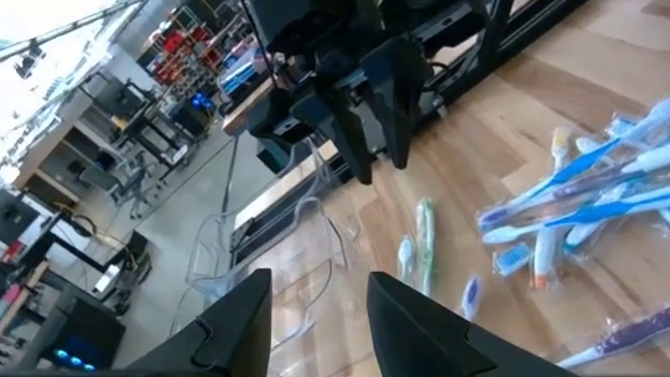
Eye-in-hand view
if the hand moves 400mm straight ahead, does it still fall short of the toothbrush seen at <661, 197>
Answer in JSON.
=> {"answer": false}
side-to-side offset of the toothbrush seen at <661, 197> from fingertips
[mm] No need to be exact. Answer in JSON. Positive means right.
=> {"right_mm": 255}
